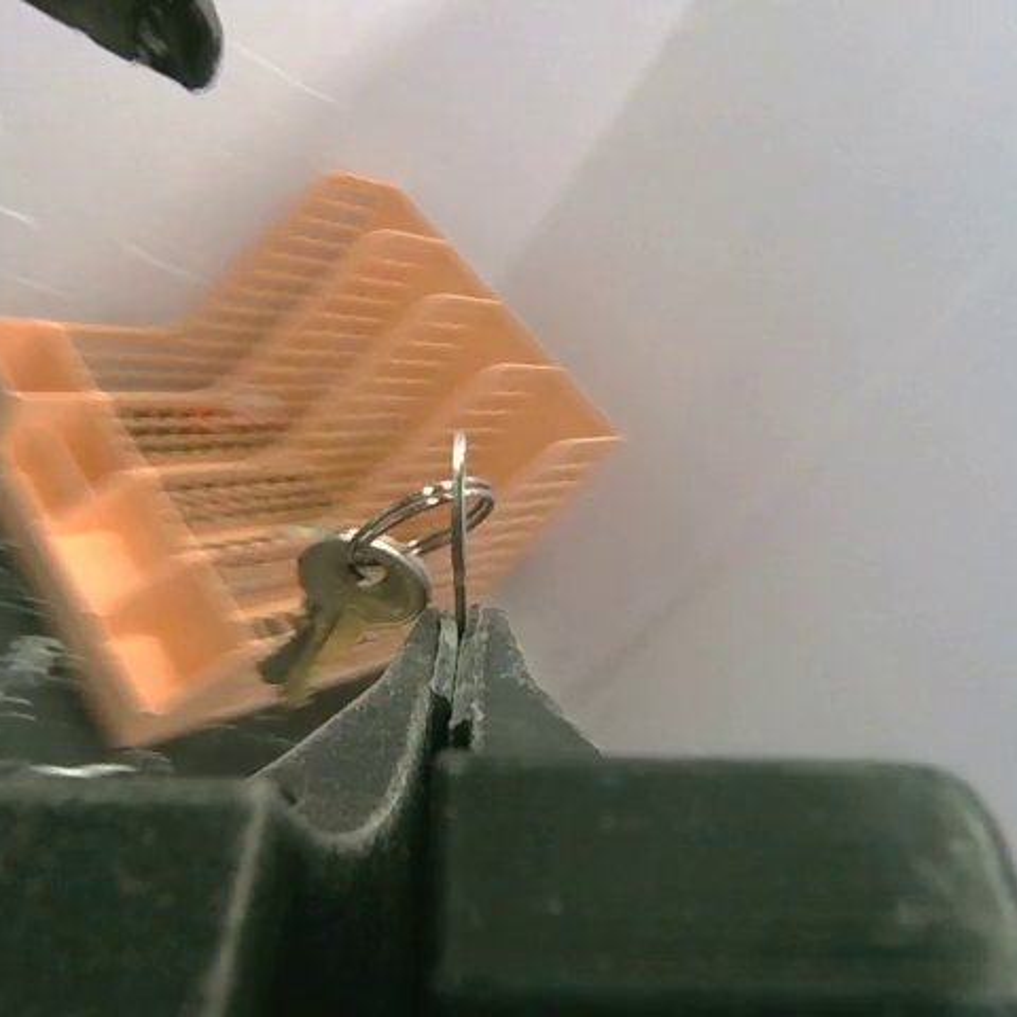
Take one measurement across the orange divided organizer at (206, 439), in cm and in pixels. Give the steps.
Actual size: about 41.5 cm
Edge pixels: (22, 563), (506, 313)
Size in the image = sqrt((506 - 22)^2 + (563 - 313)^2) = 545 px
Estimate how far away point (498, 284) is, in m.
0.983
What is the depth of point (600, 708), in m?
0.851
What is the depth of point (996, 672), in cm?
62.1
